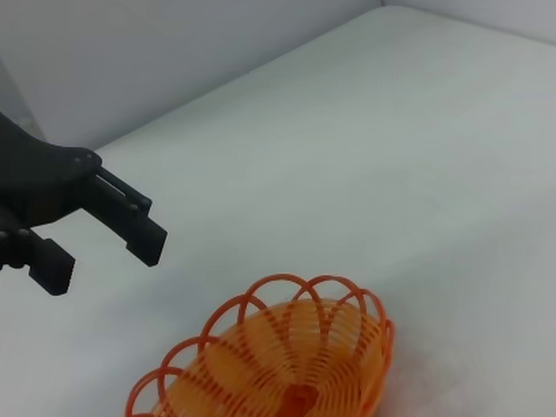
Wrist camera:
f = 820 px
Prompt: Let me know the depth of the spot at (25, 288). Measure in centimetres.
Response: 69.6 centimetres

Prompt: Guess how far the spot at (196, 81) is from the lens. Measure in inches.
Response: 36.2 inches

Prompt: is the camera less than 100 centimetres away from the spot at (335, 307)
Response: Yes

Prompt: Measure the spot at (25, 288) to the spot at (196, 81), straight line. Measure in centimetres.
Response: 33.0 centimetres

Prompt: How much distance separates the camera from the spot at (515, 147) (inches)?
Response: 24.3 inches

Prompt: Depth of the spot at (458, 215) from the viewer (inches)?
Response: 22.4 inches

